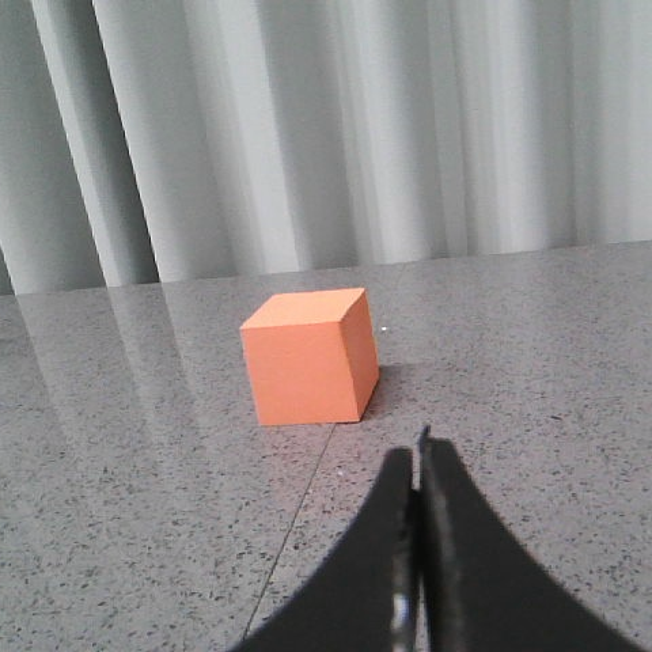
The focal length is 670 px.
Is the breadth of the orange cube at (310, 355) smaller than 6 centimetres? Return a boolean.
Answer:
false
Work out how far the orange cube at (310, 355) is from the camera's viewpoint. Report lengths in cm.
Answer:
37.4 centimetres
